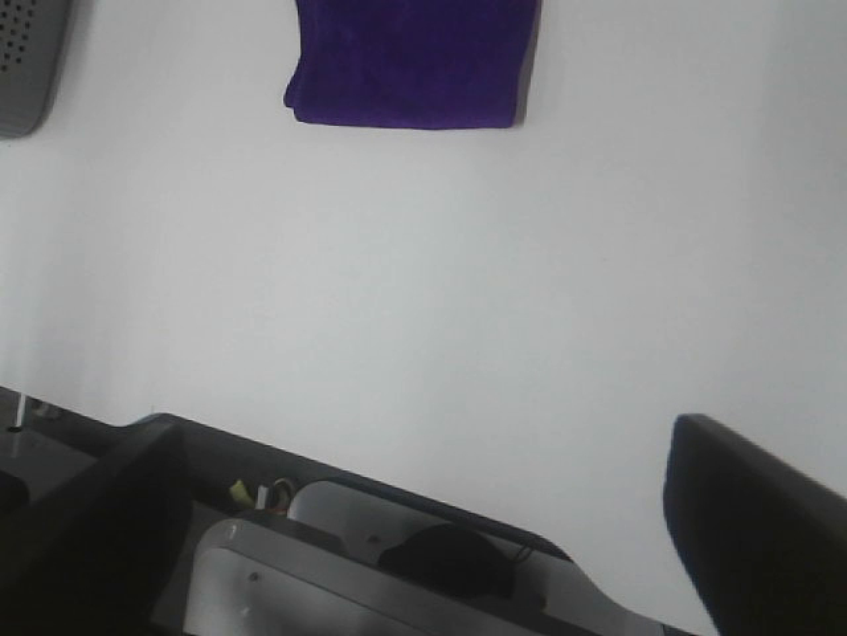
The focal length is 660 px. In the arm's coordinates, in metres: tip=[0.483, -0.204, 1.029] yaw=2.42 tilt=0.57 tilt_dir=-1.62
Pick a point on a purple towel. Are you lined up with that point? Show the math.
Purple towel: at (384, 62)
Going straight down, the gripper lands at: (596, 383)
Error right in the picture ≈ -0.138 m
Error up in the picture ≈ 0.213 m
Picture right, in the arm's axes = (cos(yaw), sin(yaw)) = (cos(2.42), sin(2.42)) = (-0.751, 0.661)
Picture up, in the arm's axes = (-sin(yaw), cos(yaw)) = (-0.661, -0.751)
Move = error right × picture right + error up × picture up = -0.138 × (-0.751, 0.661) + 0.213 × (-0.661, -0.751) = (-0.037, -0.251) m
Target = tip + move = (0.483, -0.204) + (-0.037, -0.251) = (0.446, -0.455) m
Distance to move = √((-0.037)² + (-0.251)²) = 0.254 m
Lined up (within 0.02 m)? 0.254 ≥ 0.02, so no
